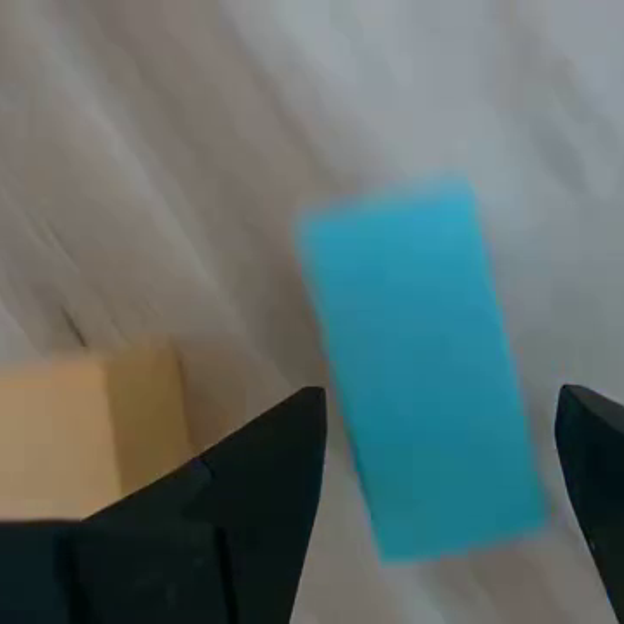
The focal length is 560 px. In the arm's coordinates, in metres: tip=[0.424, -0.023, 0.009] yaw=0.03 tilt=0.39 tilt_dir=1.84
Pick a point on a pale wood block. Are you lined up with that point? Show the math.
Pale wood block: at (28, 442)
Going straight down, the gripper lands at: (445, 411)
Offset right in the image ≈ -0.072 m
Offset up in the image ≈ -0.004 m
Image right, in the arm's axes = (cos(yaw), sin(yaw)) = (cos(0.03), sin(0.03)) = (1.000, 0.030)
Image up, in the arm's axes = (-sin(yaw), cos(yaw)) = (-0.030, 1.000)
Move = offset right × image right + offset up × image up = -0.072 × (1.000, 0.030) + (-0.004) × (-0.030, 1.000) = (-0.072, -0.006) m
Target = tip + move = (0.424, -0.023) + (-0.072, -0.006) = (0.352, -0.029) m
Distance to move = √((-0.072)² + (-0.006)²) = 0.072 m
Lined up (within 0.02 m)? 0.072 ≥ 0.02, so no
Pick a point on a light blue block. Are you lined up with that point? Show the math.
Light blue block: at (394, 260)
Going straight down, the gripper lands at: (445, 411)
Offset right in the image ≈ -0.009 m
Offset up in the image ≈ 0.027 m
Image right, in the arm's axes = (cos(yaw), sin(yaw)) = (cos(0.03), sin(0.03)) = (1.000, 0.030)
Image up, in the arm's axes = (-sin(yaw), cos(yaw)) = (-0.030, 1.000)
Move = offset right × image right + offset up × image up = -0.009 × (1.000, 0.030) + 0.027 × (-0.030, 1.000) = (-0.010, 0.027) m
Target = tip + move = (0.424, -0.023) + (-0.010, 0.027) = (0.414, 0.004) m
Distance to move = √((-0.010)² + 0.027²) = 0.029 m
Lined up (within 0.02 m)? 0.029 ≥ 0.02, so no
